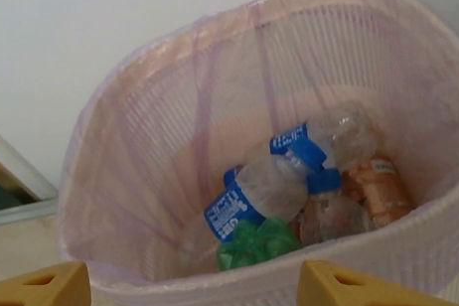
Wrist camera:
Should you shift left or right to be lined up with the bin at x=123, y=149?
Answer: Left
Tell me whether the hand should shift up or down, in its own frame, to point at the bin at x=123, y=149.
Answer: Down
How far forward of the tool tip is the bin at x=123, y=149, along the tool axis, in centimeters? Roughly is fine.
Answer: Approximately 23cm
